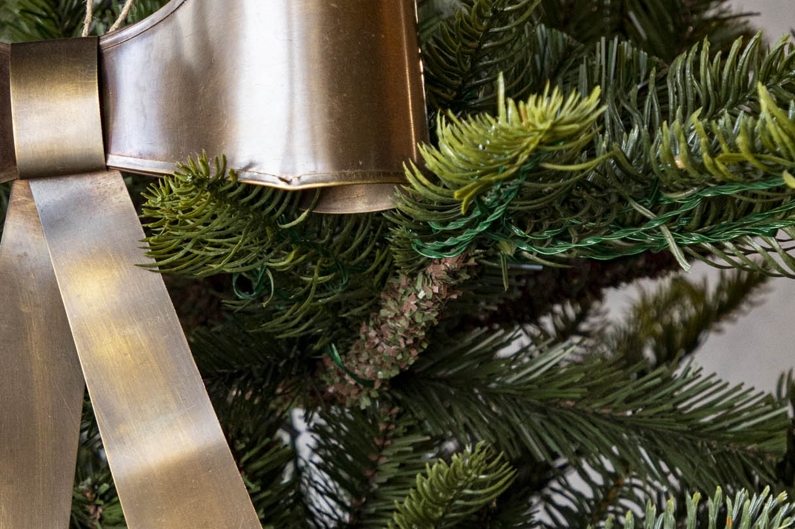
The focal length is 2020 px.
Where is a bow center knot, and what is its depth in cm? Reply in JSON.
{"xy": [56, 106], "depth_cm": 51.5}
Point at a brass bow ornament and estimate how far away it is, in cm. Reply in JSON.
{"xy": [112, 323], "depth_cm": 52.3}
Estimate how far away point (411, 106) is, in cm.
49.2
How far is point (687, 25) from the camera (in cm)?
63.3
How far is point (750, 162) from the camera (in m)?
0.437
